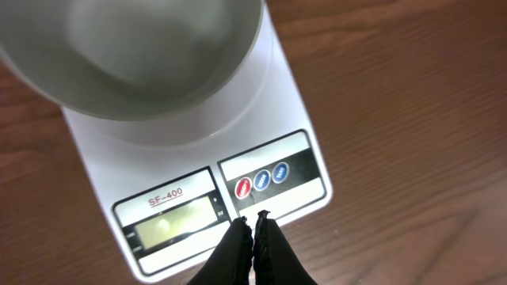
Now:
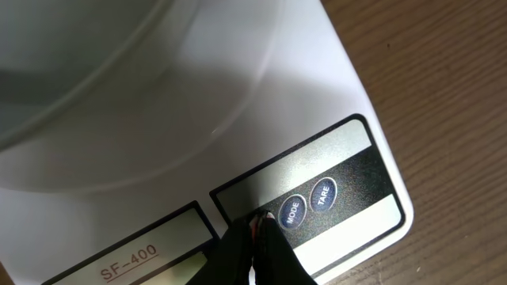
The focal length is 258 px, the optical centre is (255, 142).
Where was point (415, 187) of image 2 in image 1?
[337, 179]
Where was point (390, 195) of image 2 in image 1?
[318, 178]
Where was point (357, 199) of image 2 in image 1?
[299, 177]
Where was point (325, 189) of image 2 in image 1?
[282, 169]
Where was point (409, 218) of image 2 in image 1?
[329, 193]
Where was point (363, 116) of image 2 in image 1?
[306, 130]
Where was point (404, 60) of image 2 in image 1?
[336, 104]
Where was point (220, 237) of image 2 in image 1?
[219, 189]
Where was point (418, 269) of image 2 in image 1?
[336, 231]
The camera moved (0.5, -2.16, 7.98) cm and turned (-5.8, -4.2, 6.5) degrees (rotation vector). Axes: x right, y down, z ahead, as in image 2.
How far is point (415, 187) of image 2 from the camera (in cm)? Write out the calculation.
Same point in image 1: (337, 179)
Lens distortion: small
Corrected for the turn = (337, 179) rotated by (5.8, 4.2, -6.5) degrees = (360, 143)
Disparity in x = 360 - 415 = -55 px
Pixels from centre = 360 - 255 = 105 px
Depth = (focal length * move right - pixels from centre * move ahead) / disparity = (258 * 0.5 - 105 * 7.98) / (-55) = (129 - 837.9) / (-55) = -708.9 / (-55) = 12.9 cm
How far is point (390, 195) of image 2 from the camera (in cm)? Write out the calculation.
Same point in image 1: (318, 178)
Lens distortion: small
Corrected for the turn = (318, 178) rotated by (5.8, 4.2, -6.5) degrees = (340, 144)
Disparity in y = 144 - 195 = -51 px
Pixels from centre = 144 - 142 = 2 px
Depth = (focal length * move down - pixels from centre * move ahead) / disparity = (258 * (-2.16) - 2 * 7.98) / (-51) = (-557.28 - 15.96) / (-51) = -573.24 / (-51) = 11.2 cm
